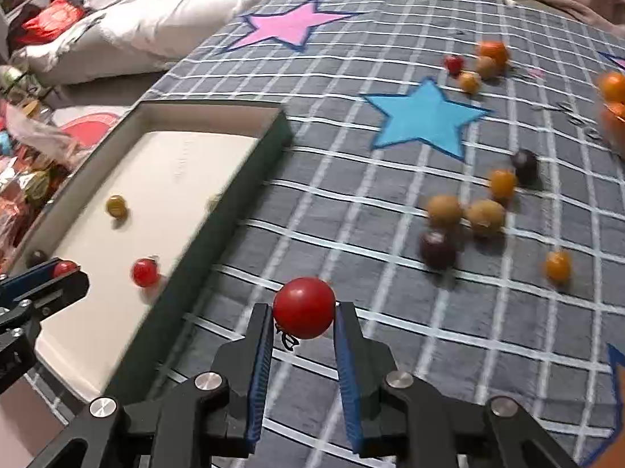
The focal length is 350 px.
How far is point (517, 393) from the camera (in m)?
0.157
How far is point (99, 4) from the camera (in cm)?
184.2
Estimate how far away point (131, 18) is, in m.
1.283
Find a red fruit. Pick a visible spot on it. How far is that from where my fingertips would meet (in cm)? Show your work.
Where the fingertips would meet: at (304, 323), depth ≈ 12.9 cm
Red fruit: at (304, 304), depth ≈ 11.5 cm
Forward = object depth - fingertip depth = 11.5 - 12.9 = -1.4 cm
Right of the fingertips ≈ 0.0 cm
Down from the fingertips ≈ -1.1 cm
Total distance = √(forward² + right² + down²) = √((-1.4)² + 0.0² + (-1.1)²) = 1.8 cm
